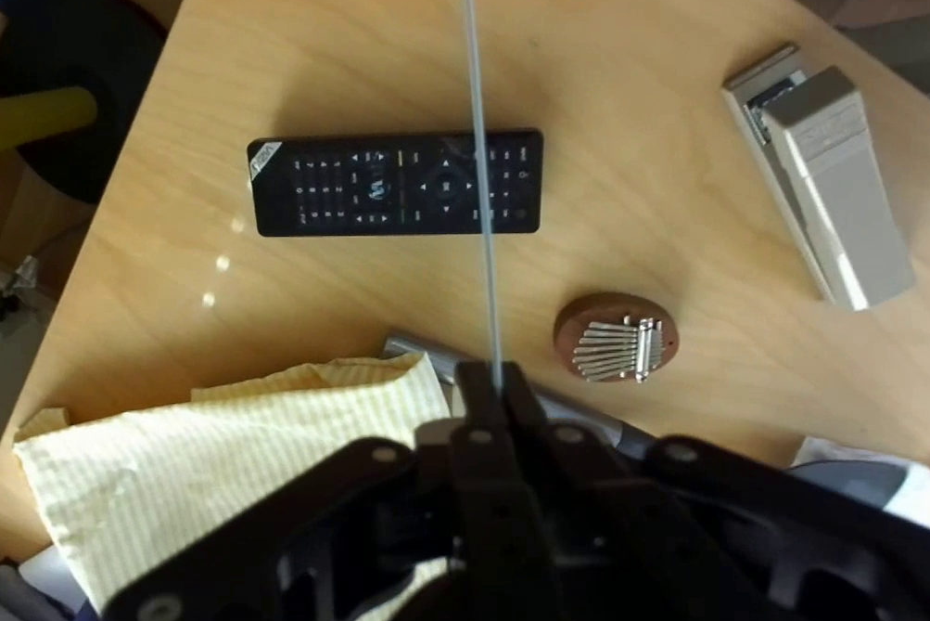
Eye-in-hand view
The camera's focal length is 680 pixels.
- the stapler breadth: 5.6 cm
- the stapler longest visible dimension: 13.7 cm
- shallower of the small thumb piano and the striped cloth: the small thumb piano
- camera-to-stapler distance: 31.1 cm
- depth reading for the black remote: 38.4 cm
